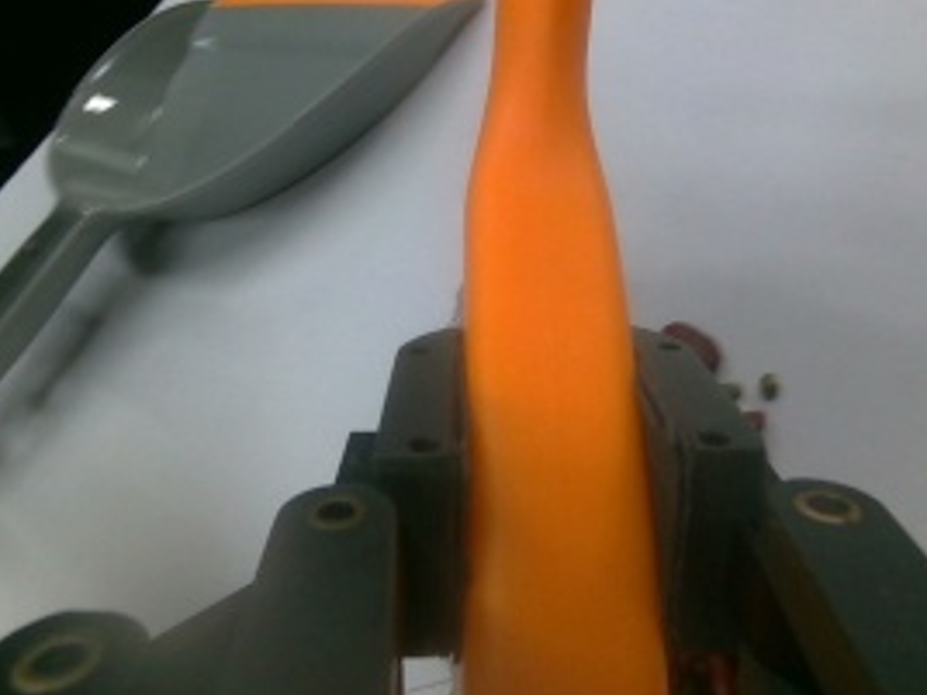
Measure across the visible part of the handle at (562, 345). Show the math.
Real size ≈ 2.0 cm
Edges: (465, 345), (631, 345)
Size in pixels = 631 - 465 = 166 px
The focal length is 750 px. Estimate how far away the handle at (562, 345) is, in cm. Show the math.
Depth = focal length × real size / size in pixels = 750 × 2.0 / 166 = 9.0 cm
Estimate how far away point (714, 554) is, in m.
0.075
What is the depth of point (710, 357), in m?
0.176
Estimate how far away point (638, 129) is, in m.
0.221
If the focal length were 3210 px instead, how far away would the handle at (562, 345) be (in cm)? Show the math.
Depth = focal length × real size / size in pixels = 3210 × 2.0 / 166 = 38.7 cm
